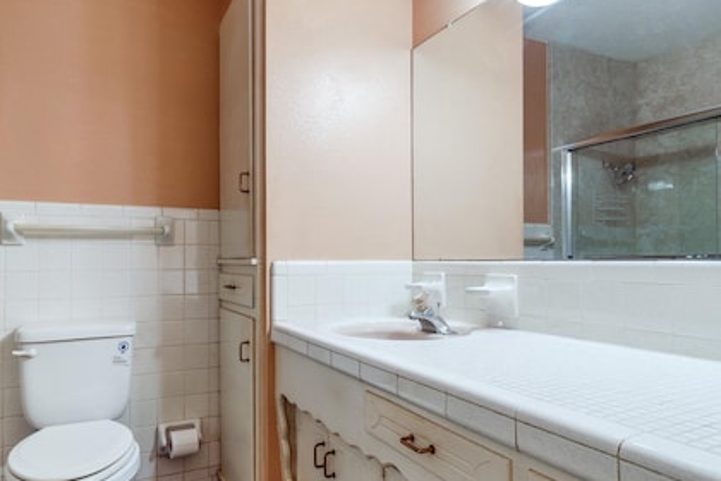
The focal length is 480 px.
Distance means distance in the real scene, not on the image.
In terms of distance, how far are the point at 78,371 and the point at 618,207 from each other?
178cm

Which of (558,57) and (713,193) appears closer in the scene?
(713,193)

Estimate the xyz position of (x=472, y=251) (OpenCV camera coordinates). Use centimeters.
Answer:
(37, 4, 166)

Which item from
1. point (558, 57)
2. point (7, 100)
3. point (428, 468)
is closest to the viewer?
point (428, 468)

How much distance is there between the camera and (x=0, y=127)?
1720 mm

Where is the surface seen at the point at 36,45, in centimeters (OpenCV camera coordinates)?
(-125, -75, 179)

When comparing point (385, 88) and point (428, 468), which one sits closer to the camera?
point (428, 468)

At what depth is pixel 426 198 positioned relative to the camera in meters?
1.83

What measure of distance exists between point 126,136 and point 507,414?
1.83m

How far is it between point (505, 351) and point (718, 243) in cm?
49

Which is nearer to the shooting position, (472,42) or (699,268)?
(699,268)

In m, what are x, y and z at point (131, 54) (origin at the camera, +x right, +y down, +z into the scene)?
(-0.96, -0.77, 1.95)

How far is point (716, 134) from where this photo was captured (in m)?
1.08

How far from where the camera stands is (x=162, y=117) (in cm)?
199

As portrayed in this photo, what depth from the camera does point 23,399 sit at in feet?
5.15

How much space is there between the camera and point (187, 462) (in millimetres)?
1963

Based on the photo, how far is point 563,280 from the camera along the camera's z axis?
4.38ft

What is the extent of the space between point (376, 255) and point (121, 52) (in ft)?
4.40

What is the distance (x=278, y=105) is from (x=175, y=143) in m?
0.66

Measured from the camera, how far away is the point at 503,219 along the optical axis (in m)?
1.59

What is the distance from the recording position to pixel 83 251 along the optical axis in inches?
71.7

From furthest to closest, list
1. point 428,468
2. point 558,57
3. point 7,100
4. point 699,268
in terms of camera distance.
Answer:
point 7,100
point 558,57
point 699,268
point 428,468

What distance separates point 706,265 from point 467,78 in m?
0.97
